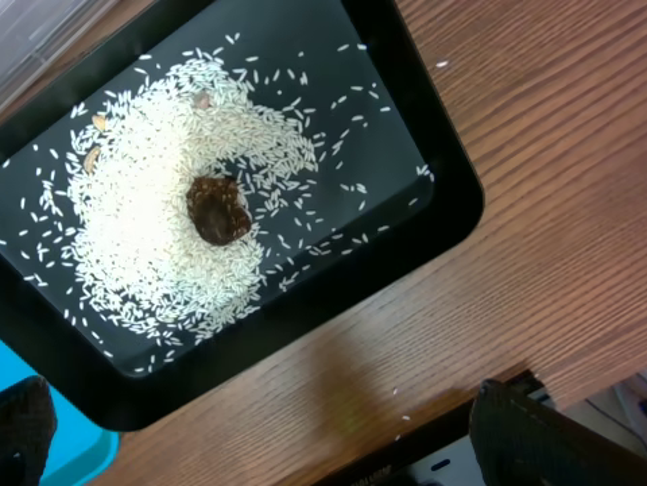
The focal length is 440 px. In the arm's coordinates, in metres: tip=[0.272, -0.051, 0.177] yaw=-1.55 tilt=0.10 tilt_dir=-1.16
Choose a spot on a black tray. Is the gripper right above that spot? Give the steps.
Black tray: pixel (430, 209)
Spot straight below the gripper: (234, 184)
Gap right in the picture ≈ 0.124 m
Gap up in the picture ≈ -0.019 m
Picture right, in the arm's axes = (cos(yaw), sin(yaw)) = (cos(-1.55), sin(-1.55)) = (0.021, -1.000)
Picture up, in the arm's axes = (-sin(yaw), cos(yaw)) = (1.000, 0.021)
Move = gap right · picture right + gap up · picture up = 0.124 · (0.021, -1.000) + (-0.019) · (1.000, 0.021) = (-0.016, -0.124) m
Goal = tip + move = (0.272, -0.051) + (-0.016, -0.124) = (0.256, -0.175) m
Length of the move = √((-0.016)² + (-0.124)²) = 0.125 m
Lined up (within 0.02 m)? 0.125 ≥ 0.02, so no
